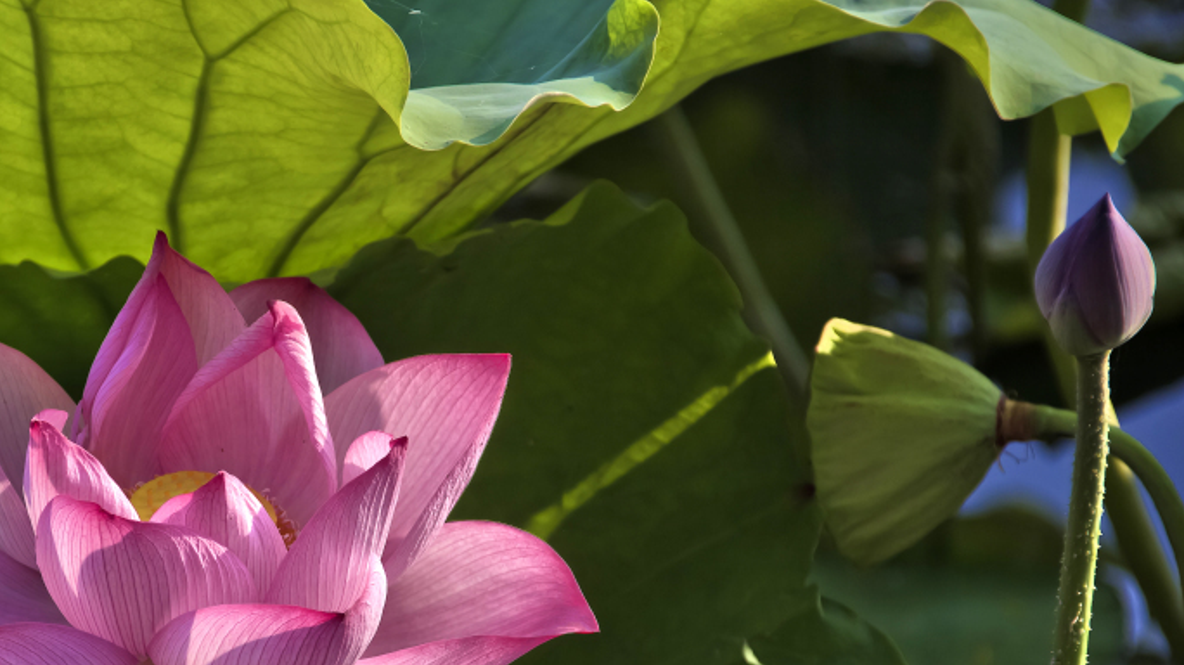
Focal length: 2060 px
[request] Let me check the distance from the pink petal located at (466, 615) to the pink lotus flower located at (201, 568).
[reply] 8.8 cm
[request] Which has more distance from the camera: the pink lotus flower located at (201, 568) or the green lotus seed pod located at (897, 437)?
[reply] the green lotus seed pod
[request] Before I do anything, I need to know how wide the green lotus seed pod located at (897, 437) is.
[reply] 7.2 cm
[request] What's the camera depth reading for the pink petal located at (466, 615)?
[reply] 60.6 cm
